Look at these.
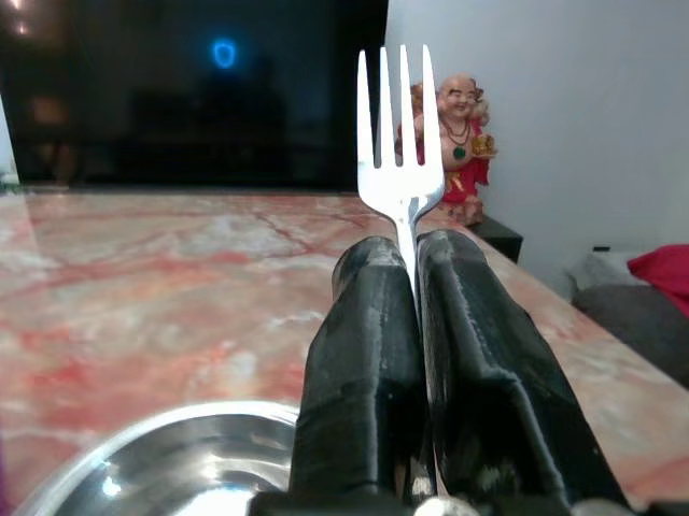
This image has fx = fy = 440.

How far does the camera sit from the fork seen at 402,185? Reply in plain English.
Roughly 11.5cm from the viewpoint.
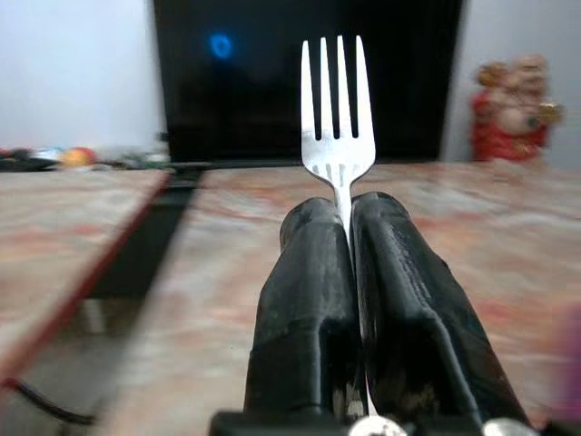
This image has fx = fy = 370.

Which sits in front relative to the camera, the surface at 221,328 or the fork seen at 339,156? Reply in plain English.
The fork seen at 339,156.
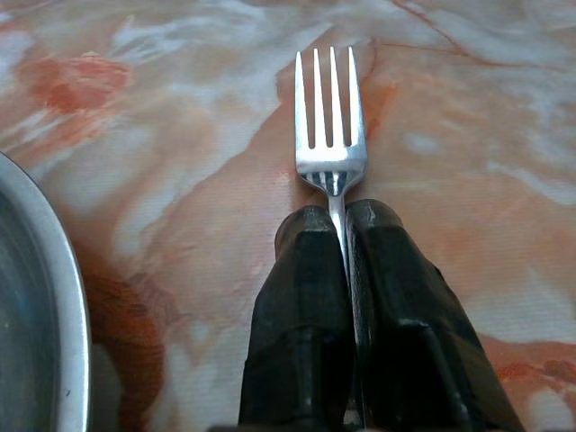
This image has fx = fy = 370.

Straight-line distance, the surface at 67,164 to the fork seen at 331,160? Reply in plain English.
approx 9.7cm
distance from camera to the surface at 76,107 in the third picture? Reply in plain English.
15.1cm, roughly.
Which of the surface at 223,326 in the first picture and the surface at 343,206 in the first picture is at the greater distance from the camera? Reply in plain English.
Looks like the surface at 343,206 in the first picture.
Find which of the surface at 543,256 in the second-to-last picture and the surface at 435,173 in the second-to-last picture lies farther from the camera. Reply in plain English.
The surface at 435,173 in the second-to-last picture is more distant.
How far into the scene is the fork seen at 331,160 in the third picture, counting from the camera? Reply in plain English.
Looks like 12.7cm.
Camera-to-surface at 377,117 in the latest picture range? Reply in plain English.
It's 14.6cm away.
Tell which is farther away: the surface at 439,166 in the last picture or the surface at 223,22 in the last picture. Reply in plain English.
The surface at 223,22 in the last picture.
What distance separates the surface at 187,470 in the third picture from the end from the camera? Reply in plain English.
Maybe 23.4cm.
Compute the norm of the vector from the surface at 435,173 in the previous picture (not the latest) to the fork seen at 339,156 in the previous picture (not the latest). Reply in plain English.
About 85.8cm.
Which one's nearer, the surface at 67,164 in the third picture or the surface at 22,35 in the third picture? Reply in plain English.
Closer: the surface at 67,164 in the third picture
